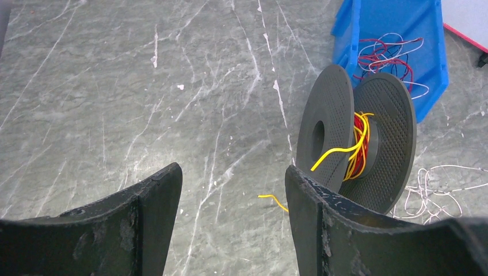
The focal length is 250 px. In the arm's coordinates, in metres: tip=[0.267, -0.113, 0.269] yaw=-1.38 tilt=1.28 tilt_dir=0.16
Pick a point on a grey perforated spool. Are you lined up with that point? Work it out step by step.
Grey perforated spool: at (326, 126)
Where the gripper would land, going straight down: (223, 212)
Error right in the image ≈ 0.118 m
Error up in the image ≈ 0.089 m
Image right, in the arm's axes = (cos(yaw), sin(yaw)) = (cos(-1.38), sin(-1.38)) = (0.190, -0.982)
Image up, in the arm's axes = (-sin(yaw), cos(yaw)) = (0.982, 0.190)
Move = error right * image right + error up * image up = 0.118 * (0.190, -0.982) + 0.089 * (0.982, 0.190) = (0.110, -0.099) m
Goal = tip + move = (0.267, -0.113) + (0.110, -0.099) = (0.377, -0.212) m
Distance to move = sqrt(0.110^2 + (-0.099)^2) = 0.148 m
Lined up (within 0.02 m)? 0.148 >= 0.02, so no
